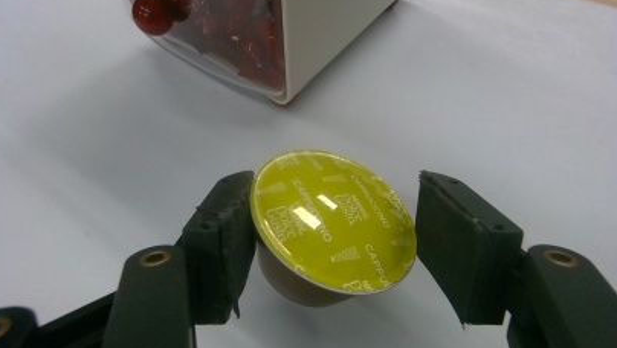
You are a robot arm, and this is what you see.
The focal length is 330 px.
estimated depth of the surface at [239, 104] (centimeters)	19.4
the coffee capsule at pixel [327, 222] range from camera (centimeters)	9.3
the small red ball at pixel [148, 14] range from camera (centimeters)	14.4
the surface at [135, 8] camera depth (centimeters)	14.4
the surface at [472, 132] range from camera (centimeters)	18.5
